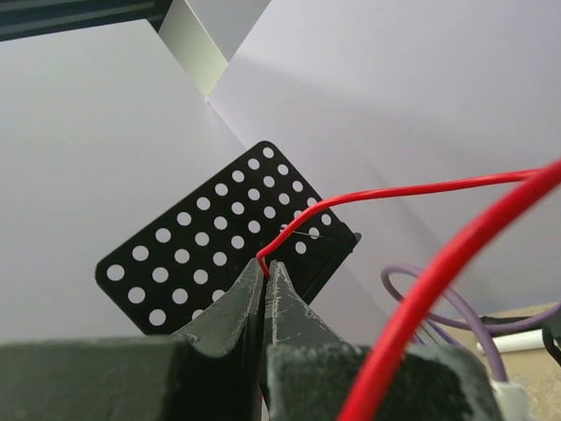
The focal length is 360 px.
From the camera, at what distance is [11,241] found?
64.2 cm

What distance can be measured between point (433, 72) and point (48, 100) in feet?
2.635

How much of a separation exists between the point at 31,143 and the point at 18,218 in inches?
6.17

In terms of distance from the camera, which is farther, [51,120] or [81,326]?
[51,120]

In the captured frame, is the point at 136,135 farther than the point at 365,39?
Yes

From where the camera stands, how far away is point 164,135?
90.5 centimetres

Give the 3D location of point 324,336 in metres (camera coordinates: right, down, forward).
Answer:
(0.009, 0.027, 0.076)

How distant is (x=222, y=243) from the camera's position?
58.9 cm

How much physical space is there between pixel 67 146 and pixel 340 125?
24.09 inches

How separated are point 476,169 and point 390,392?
2.737 feet

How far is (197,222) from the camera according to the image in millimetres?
581

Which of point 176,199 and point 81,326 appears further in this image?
point 176,199

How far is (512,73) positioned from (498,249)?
1.311ft

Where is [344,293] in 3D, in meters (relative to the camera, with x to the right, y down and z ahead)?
(0.194, 0.250, 1.075)

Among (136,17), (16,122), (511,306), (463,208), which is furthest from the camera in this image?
(136,17)

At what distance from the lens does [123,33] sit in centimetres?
93.5

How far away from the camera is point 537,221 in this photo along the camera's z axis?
744 millimetres

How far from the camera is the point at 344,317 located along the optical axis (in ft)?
3.422

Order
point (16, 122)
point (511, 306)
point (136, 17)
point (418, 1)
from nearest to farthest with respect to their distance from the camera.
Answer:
point (418, 1) < point (16, 122) < point (511, 306) < point (136, 17)

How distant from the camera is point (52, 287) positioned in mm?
656

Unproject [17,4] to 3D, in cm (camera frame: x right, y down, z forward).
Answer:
(-121.9, -95.7, 166.9)

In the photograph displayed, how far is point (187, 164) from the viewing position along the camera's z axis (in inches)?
36.06

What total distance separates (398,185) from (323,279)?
0.370 meters
